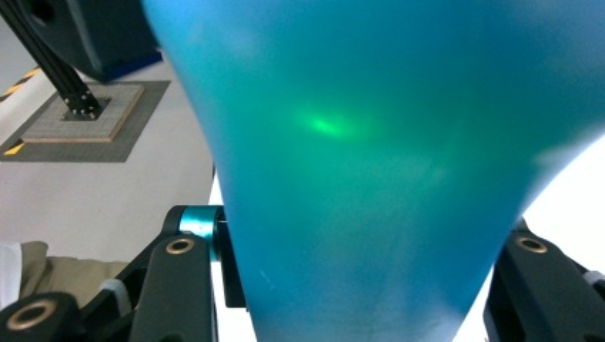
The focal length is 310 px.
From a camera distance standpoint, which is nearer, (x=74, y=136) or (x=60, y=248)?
(x=60, y=248)

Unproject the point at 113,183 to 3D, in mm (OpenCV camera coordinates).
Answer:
(-849, 57, 1389)

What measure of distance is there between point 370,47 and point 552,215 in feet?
1.130

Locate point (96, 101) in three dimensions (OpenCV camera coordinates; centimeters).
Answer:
(-118.6, -39.7, 177.6)

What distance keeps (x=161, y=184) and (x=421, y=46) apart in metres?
1.482

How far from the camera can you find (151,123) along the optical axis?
167.7cm

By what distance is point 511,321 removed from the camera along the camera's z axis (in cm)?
7.1

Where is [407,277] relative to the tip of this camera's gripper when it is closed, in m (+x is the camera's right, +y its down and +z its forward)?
(0.011, 0.014, -0.053)

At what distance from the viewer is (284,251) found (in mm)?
60

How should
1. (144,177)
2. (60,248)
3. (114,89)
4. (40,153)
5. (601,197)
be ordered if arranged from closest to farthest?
(601,197)
(60,248)
(144,177)
(40,153)
(114,89)

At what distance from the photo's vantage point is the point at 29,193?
136.7cm

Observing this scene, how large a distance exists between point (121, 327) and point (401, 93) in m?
0.068

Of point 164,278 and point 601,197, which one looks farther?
point 601,197

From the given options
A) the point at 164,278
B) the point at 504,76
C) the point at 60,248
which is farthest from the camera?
the point at 60,248

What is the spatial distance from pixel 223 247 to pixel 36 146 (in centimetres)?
200.6

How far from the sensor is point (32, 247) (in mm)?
395

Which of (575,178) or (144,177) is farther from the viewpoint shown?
(144,177)

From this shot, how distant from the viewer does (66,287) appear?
37.3cm

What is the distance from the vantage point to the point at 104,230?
1221mm

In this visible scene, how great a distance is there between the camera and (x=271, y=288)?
0.227ft

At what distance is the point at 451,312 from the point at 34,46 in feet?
6.385

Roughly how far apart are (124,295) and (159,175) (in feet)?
4.810

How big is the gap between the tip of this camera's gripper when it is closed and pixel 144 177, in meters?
1.481

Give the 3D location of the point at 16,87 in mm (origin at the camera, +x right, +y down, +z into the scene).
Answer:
(-1834, -534, 1980)

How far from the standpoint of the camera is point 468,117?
0.042 m

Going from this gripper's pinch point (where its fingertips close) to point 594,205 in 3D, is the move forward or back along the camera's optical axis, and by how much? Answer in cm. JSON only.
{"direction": "forward", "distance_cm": 18.4}

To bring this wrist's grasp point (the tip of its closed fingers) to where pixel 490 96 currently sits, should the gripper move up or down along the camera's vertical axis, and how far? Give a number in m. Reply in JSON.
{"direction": "up", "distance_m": 0.016}
